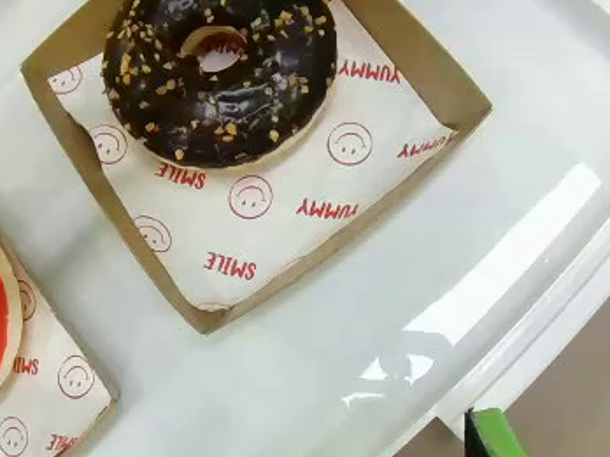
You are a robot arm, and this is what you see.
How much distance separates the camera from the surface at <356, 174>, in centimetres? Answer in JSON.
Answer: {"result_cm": 23.4}
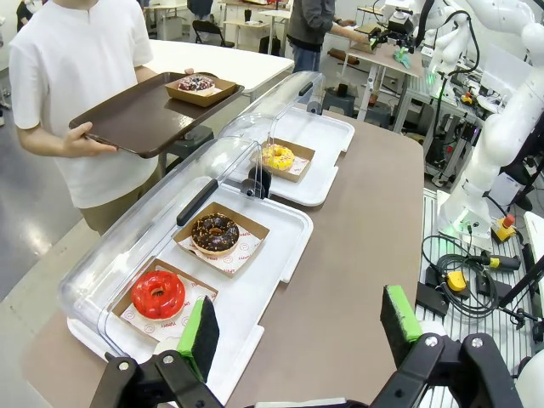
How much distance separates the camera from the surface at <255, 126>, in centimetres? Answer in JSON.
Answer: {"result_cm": 59.1}
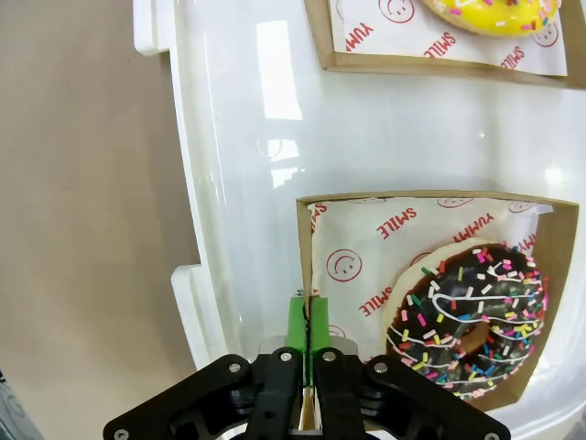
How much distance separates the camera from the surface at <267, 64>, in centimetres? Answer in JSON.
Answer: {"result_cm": 14.1}
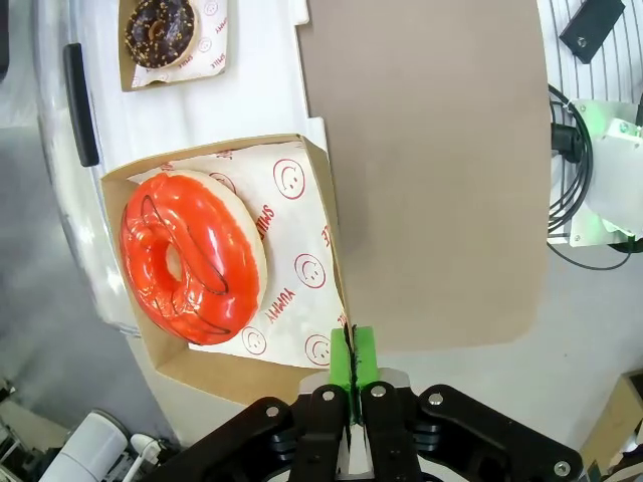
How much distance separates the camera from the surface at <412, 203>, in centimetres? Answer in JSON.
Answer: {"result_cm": 39.2}
